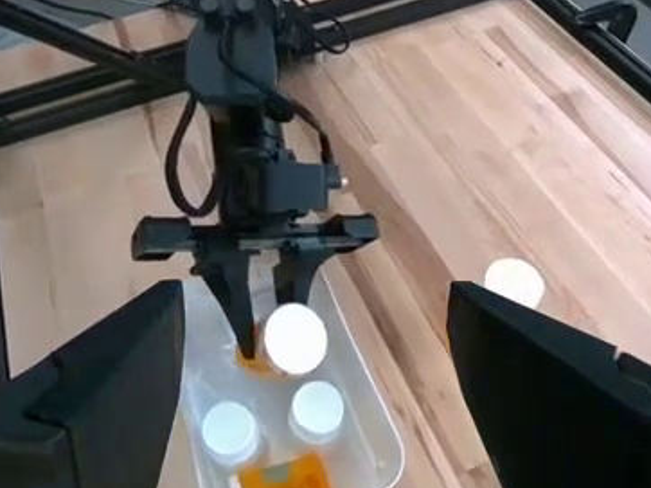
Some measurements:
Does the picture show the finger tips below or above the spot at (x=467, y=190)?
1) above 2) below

2

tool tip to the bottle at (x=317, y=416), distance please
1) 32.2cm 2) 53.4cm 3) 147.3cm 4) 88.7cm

1

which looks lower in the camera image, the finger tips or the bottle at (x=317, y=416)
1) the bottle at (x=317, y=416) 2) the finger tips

1

